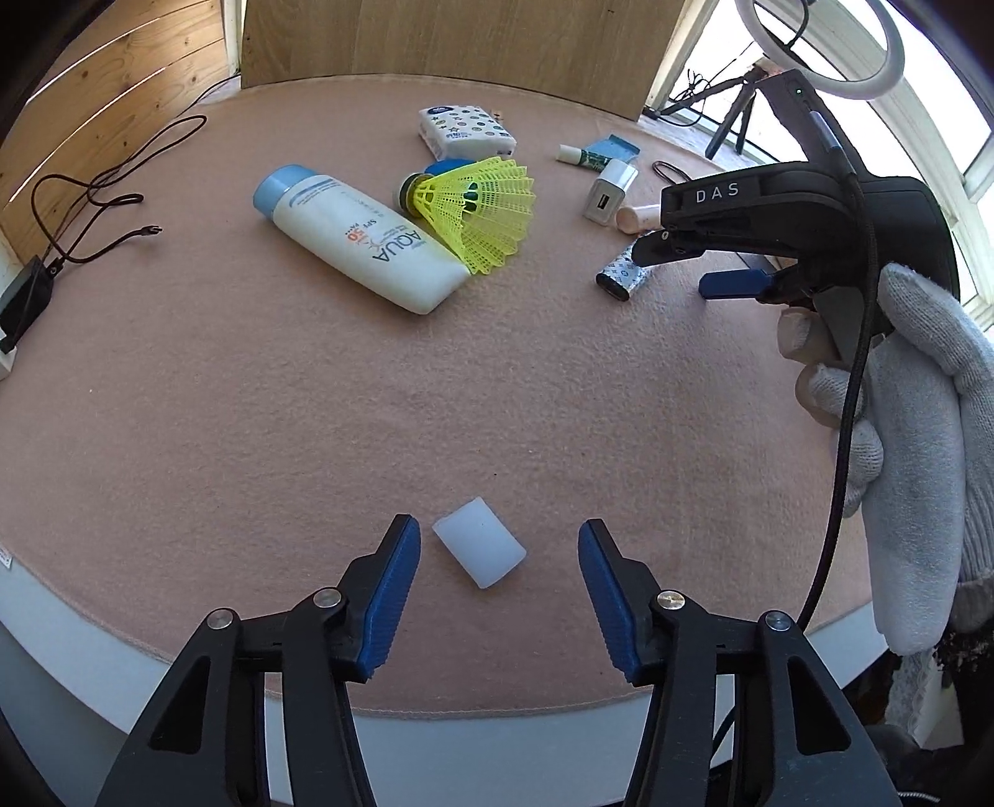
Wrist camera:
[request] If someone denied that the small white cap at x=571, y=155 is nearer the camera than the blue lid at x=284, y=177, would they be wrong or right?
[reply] right
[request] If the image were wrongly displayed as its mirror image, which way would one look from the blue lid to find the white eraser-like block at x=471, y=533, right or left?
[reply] left
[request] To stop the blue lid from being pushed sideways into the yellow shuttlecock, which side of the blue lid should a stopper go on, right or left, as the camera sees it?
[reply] right
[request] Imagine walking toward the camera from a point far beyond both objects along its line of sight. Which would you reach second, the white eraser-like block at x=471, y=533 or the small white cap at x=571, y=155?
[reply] the white eraser-like block
